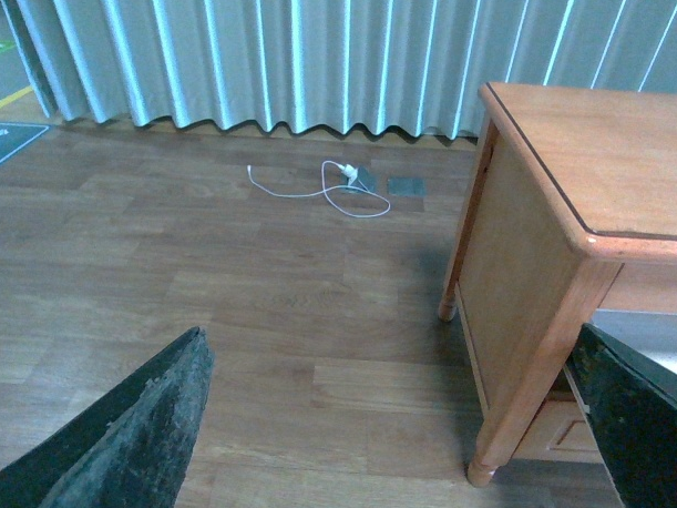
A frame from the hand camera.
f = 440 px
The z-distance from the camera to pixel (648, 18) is 1.31 m.
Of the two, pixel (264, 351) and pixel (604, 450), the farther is pixel (264, 351).
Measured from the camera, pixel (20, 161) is 1.46 m away.
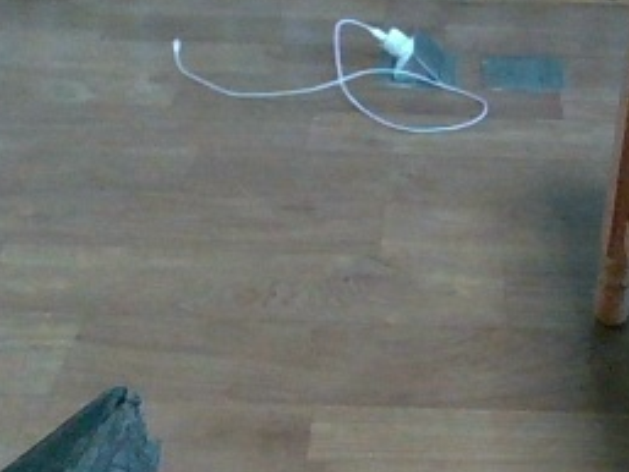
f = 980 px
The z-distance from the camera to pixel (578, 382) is 0.87 m.
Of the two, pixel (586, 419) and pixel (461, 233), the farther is pixel (461, 233).
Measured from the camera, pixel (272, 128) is 1.29 m away.
